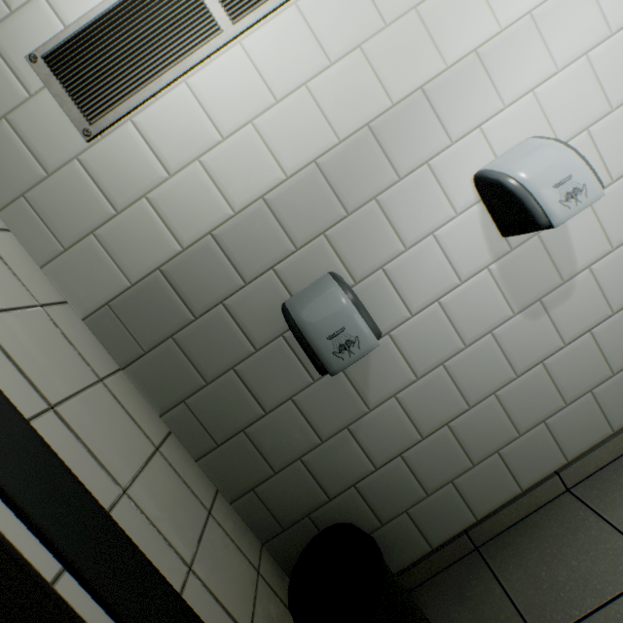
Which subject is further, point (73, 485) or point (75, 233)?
point (75, 233)

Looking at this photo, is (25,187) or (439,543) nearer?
(25,187)

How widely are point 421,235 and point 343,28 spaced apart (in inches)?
32.6

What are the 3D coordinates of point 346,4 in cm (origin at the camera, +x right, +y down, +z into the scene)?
(13, -115, 116)

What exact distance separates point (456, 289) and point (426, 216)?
1.08 ft

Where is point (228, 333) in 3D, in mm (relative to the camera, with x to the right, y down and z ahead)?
(-345, 91, 1291)

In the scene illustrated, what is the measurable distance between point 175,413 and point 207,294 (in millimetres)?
527

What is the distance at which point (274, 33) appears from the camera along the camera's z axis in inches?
45.8

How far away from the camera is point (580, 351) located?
1386 millimetres

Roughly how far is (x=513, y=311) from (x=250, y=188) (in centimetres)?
122

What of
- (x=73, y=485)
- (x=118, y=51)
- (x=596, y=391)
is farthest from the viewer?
(x=596, y=391)

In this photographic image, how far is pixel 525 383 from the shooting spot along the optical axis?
4.56ft

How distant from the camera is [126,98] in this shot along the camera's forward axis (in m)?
1.15

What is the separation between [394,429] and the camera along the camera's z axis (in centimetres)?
138

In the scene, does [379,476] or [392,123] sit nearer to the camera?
[392,123]

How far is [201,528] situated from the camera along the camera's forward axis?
116cm

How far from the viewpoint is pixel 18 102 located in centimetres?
115

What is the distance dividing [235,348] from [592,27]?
1.90 meters

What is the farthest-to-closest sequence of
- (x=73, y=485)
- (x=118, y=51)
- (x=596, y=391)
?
(x=596, y=391), (x=118, y=51), (x=73, y=485)

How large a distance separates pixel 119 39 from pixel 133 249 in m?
0.75

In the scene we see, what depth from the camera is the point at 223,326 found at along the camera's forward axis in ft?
4.22

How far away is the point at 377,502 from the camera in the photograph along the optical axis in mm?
1424

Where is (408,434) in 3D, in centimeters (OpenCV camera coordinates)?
(43, 55, 139)
